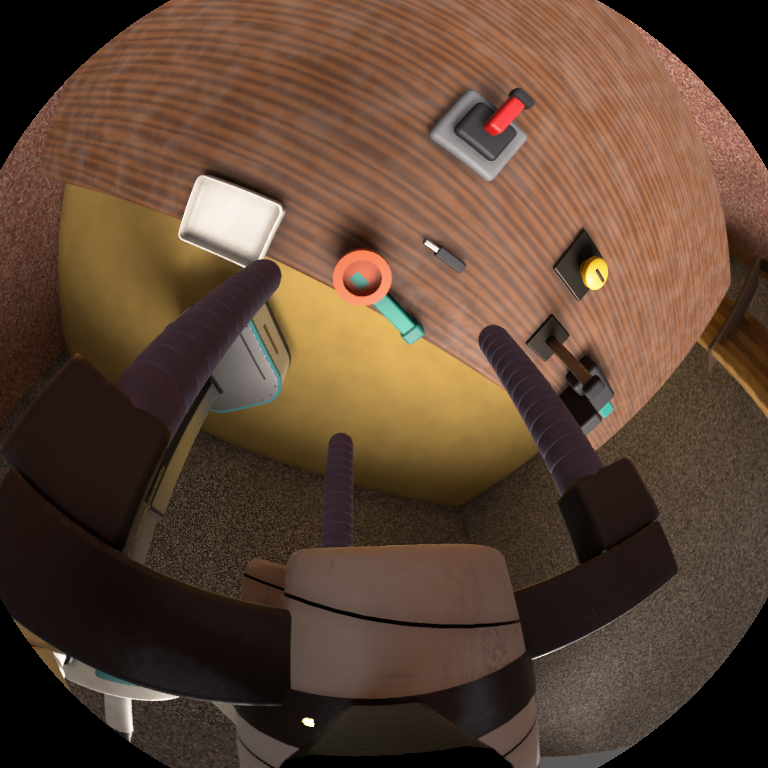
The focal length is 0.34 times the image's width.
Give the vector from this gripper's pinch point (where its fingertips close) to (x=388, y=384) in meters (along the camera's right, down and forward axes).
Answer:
(0.032, 0.017, 1.251)

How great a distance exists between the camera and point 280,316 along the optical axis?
110.3 cm

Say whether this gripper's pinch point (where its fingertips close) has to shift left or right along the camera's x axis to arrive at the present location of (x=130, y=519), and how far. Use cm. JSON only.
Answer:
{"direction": "left", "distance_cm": 2.6}

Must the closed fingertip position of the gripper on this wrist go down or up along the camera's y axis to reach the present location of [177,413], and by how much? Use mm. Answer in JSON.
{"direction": "down", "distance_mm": 20}

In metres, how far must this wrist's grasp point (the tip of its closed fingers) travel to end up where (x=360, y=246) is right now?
0.220

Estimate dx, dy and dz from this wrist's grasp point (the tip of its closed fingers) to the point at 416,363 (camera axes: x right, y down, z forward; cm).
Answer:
(17.1, -8.8, 117.7)

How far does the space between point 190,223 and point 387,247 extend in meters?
0.269

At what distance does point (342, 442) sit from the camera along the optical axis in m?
0.164

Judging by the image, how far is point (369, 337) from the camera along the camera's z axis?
1.208 meters

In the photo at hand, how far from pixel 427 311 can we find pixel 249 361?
2.708 ft

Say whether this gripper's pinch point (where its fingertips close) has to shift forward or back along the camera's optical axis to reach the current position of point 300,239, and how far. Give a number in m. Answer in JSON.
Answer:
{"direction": "forward", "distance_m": 0.142}

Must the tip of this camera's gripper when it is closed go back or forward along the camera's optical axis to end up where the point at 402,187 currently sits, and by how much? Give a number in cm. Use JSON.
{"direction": "forward", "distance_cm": 11.0}

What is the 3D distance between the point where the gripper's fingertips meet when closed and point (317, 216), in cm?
23.5

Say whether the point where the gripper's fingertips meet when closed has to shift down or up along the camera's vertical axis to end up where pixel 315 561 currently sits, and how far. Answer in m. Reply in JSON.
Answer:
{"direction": "down", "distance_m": 0.043}

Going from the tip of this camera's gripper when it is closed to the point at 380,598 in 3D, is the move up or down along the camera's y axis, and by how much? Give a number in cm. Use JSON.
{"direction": "down", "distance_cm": 4.6}

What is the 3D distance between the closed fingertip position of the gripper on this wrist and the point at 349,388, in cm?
126.3

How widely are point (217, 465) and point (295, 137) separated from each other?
5.923 ft

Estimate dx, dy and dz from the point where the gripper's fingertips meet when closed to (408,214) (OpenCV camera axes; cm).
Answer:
(3.8, -18.9, 13.2)

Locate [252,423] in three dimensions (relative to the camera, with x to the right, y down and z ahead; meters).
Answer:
(-0.830, 0.249, 1.519)

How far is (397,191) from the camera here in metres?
0.253
